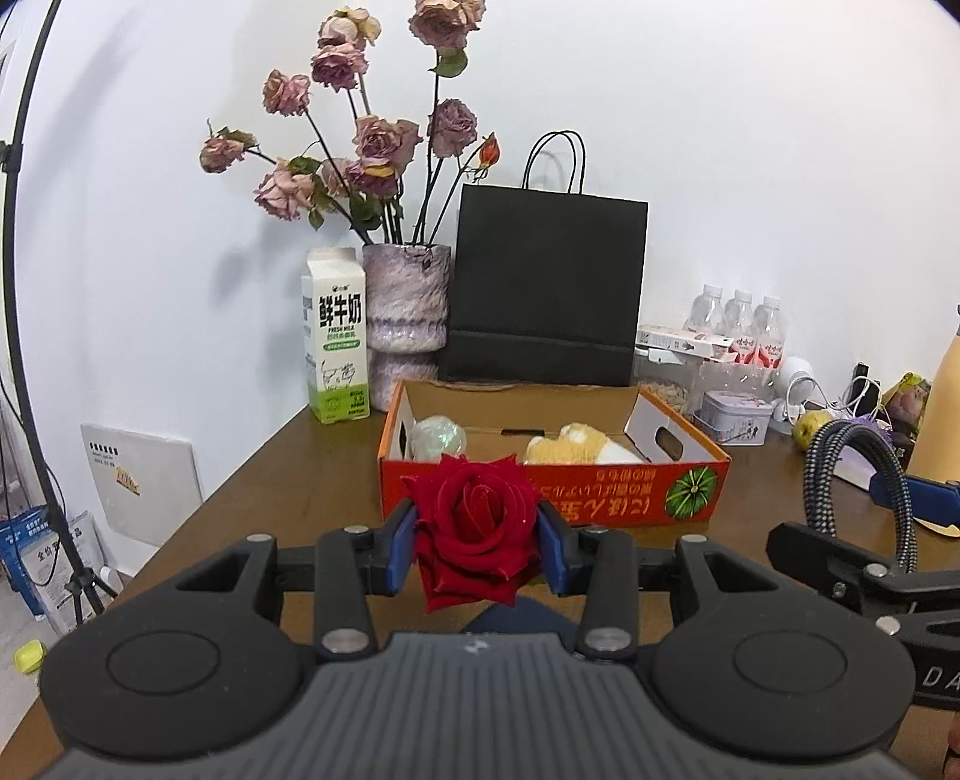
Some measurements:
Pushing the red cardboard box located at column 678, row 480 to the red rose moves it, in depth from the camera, closer
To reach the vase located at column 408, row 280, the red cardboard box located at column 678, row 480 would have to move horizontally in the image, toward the left.
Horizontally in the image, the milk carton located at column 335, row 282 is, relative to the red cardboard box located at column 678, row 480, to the left.
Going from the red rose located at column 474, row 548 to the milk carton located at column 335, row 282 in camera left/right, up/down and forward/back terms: 18.0 cm left, 19.2 cm up and 40.7 cm forward.
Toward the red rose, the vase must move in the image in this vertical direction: down.
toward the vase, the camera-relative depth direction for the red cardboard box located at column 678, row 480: farther
